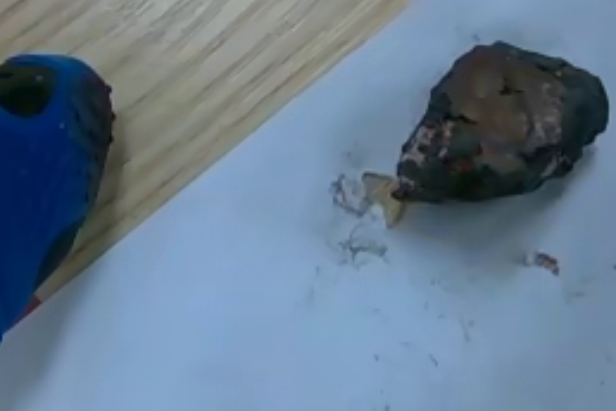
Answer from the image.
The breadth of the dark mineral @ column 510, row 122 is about 2.4 centimetres.
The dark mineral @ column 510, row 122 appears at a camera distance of 10.8 centimetres.
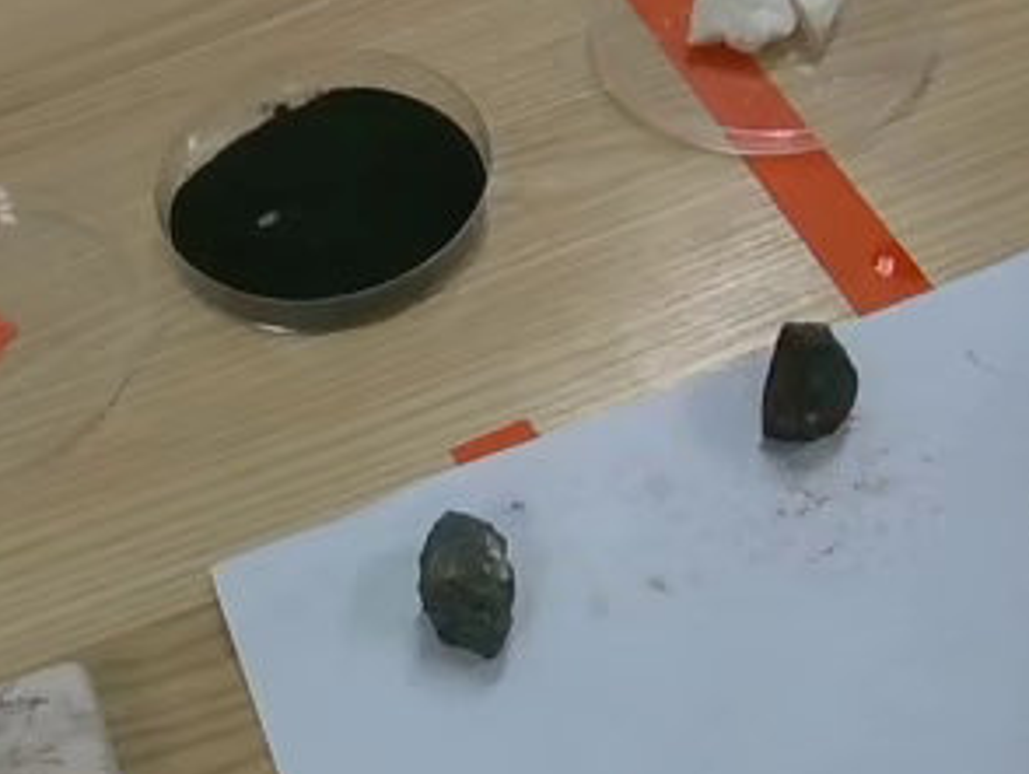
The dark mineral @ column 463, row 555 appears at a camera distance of 28.1 centimetres.
